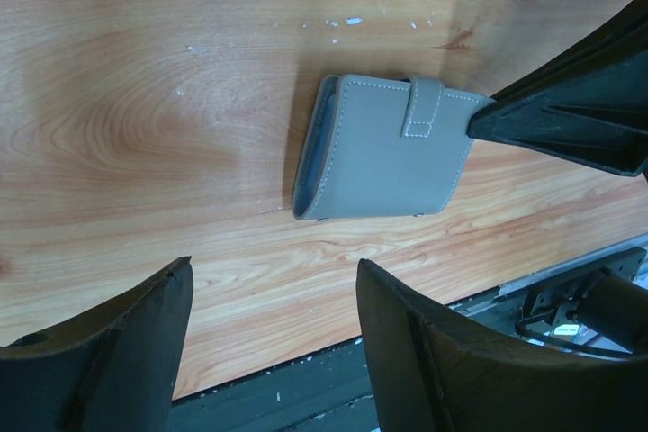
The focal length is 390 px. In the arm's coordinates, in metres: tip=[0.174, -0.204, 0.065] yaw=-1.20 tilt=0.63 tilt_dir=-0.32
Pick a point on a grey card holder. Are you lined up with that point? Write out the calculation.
Grey card holder: at (388, 144)
Where the gripper would land if it went straight down: (223, 209)
Error right in the image ≈ 0.080 m
Error up in the image ≈ 0.033 m
Image right, in the arm's axes = (cos(yaw), sin(yaw)) = (cos(-1.20), sin(-1.20)) = (0.362, -0.932)
Image up, in the arm's axes = (-sin(yaw), cos(yaw)) = (0.932, 0.362)
Move = error right × image right + error up × image up = 0.080 × (0.362, -0.932) + 0.033 × (0.932, 0.362) = (0.060, -0.063) m
New position = tip + move = (0.174, -0.204) + (0.060, -0.063) = (0.234, -0.267) m
Length of the move = √(0.060² + (-0.063)²) = 0.087 m
Lined up (within 0.02 m)? 0.087 ≥ 0.02, so no
